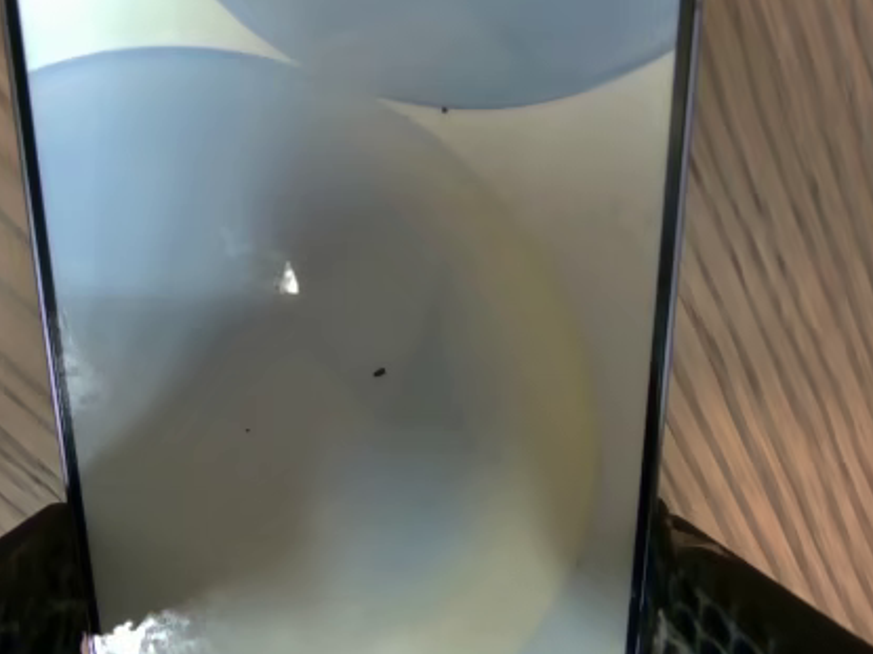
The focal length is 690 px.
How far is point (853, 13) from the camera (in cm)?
10.5
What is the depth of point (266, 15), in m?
0.074
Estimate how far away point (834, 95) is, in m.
0.108
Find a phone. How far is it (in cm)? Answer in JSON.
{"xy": [354, 114], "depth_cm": 7.4}
